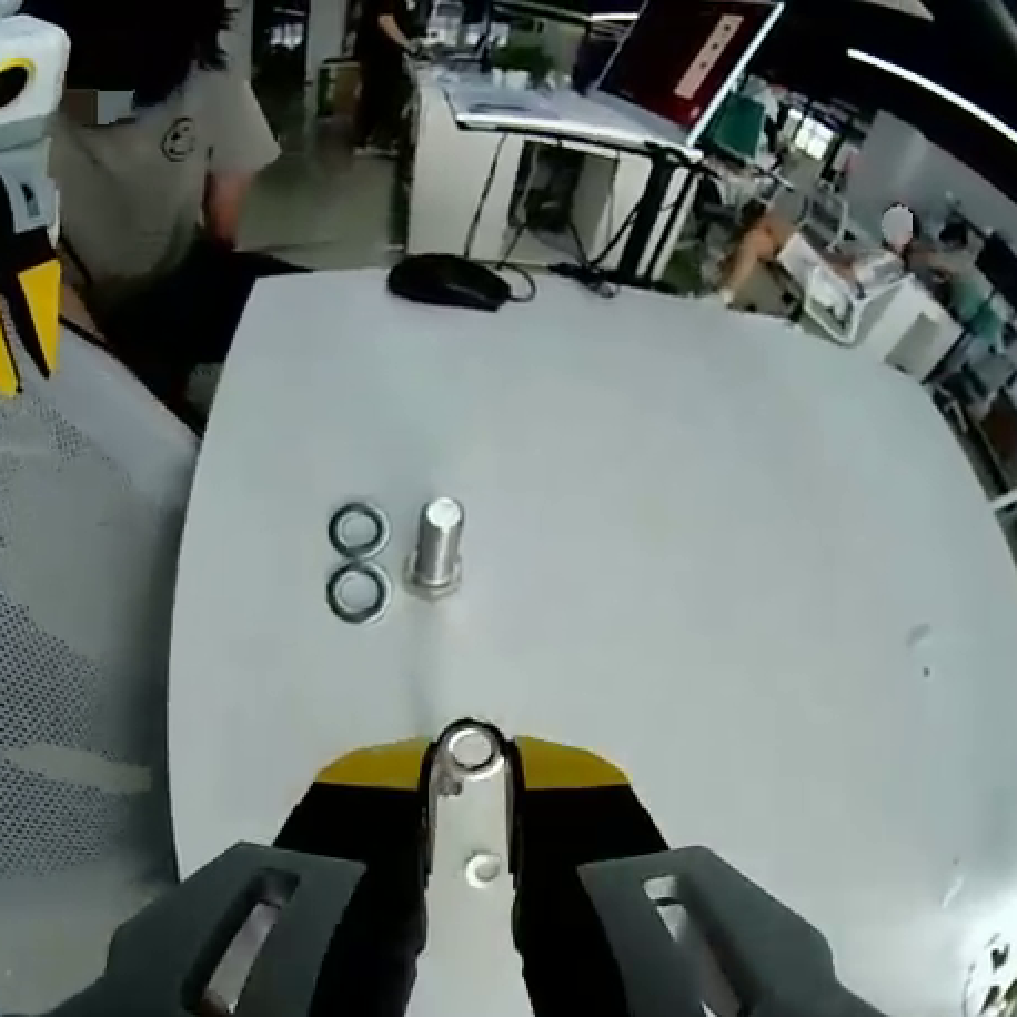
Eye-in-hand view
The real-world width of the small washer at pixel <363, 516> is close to 0.03 m.
